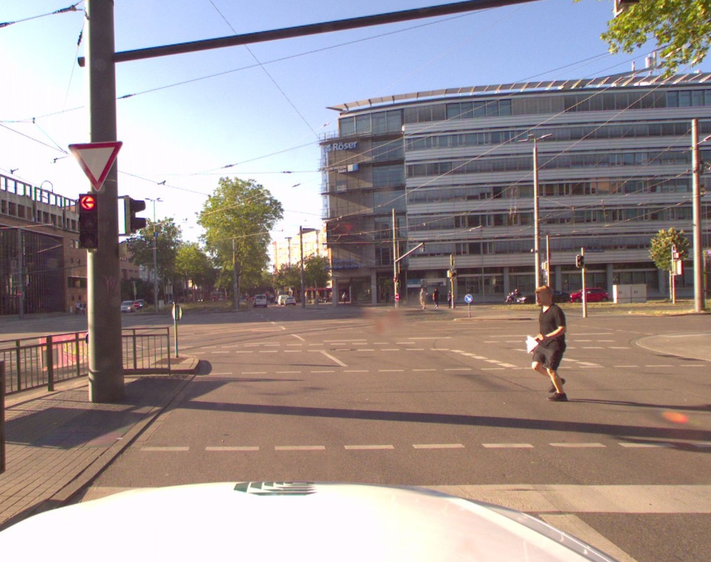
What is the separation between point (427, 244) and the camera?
204 ft

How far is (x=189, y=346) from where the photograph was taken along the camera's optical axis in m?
15.8

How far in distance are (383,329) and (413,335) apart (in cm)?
310

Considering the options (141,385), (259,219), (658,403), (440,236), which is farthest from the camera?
(259,219)

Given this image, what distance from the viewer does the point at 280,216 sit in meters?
73.7

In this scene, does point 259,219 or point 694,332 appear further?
point 259,219

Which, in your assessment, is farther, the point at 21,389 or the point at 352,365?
the point at 352,365

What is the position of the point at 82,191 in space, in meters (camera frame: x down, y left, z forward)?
(-1.34, 4.12, 6.85)

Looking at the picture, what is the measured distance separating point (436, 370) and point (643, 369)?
398 centimetres

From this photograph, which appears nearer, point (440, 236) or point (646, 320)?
point (646, 320)

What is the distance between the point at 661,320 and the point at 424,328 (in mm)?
10554

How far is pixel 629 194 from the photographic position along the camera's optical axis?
6413 cm

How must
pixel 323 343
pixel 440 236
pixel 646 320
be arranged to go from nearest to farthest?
pixel 323 343 → pixel 646 320 → pixel 440 236

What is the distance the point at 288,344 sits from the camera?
1568cm

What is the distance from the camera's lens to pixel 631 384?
9015 mm

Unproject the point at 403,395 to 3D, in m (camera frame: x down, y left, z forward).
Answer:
(1.73, -0.67, 7.76)

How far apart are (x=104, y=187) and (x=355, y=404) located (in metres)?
4.90

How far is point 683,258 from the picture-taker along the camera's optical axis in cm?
4491

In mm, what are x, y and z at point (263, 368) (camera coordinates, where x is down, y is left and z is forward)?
(1900, 2071, 10585)

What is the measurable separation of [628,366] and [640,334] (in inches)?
343

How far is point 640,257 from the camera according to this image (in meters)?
64.2

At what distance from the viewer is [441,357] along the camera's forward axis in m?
12.6

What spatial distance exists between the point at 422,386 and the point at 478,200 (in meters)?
56.6
